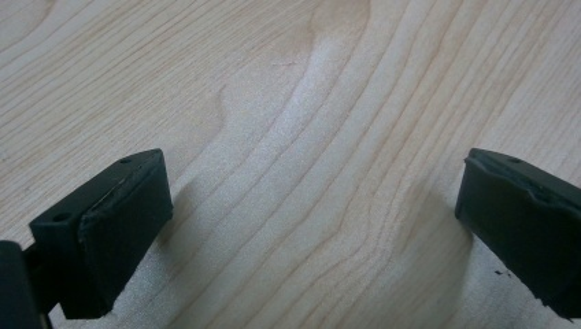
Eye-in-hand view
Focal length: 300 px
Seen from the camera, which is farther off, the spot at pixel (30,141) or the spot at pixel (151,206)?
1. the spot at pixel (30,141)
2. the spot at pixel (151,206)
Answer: 1.
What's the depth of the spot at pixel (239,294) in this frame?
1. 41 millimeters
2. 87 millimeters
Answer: 2.
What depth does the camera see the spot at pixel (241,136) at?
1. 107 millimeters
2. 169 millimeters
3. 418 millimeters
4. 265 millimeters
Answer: 1.
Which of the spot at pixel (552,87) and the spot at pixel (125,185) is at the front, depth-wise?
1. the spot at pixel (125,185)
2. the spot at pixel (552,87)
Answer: 1.
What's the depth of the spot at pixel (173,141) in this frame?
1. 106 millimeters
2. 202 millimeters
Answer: 1.
